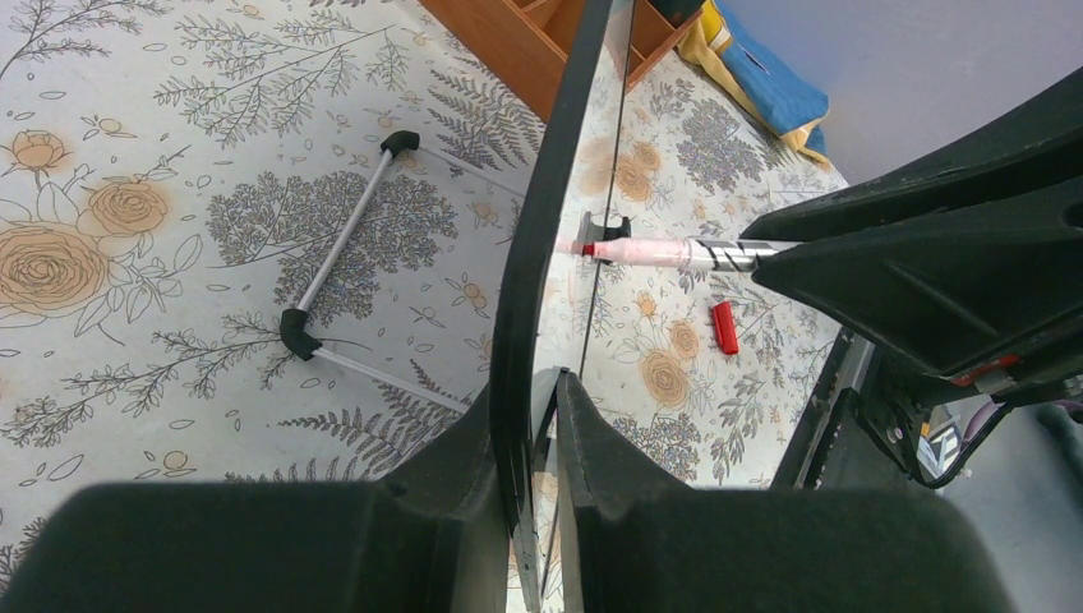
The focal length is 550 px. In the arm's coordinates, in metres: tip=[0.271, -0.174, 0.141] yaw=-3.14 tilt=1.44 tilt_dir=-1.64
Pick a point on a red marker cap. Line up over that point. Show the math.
Red marker cap: pixel (719, 312)
Where the gripper would land: (394, 486)
Error right in the image: about 0.228 m
Error up in the image: about 0.159 m
Image right, in the arm's axes = (cos(yaw), sin(yaw)) = (cos(-3.14), sin(-3.14)) = (-1.000, -0.002)
Image up, in the arm's axes = (-sin(yaw), cos(yaw)) = (0.002, -1.000)
Move = error right * image right + error up * image up = 0.228 * (-1.000, -0.002) + 0.159 * (0.002, -1.000) = (-0.228, -0.159) m
New position = tip + move = (0.271, -0.174) + (-0.228, -0.159) = (0.043, -0.333) m
Length of the move = sqrt((-0.228)^2 + (-0.159)^2) = 0.278 m
Lined up before the move (within 0.02 m)? 0.278 >= 0.02, so no
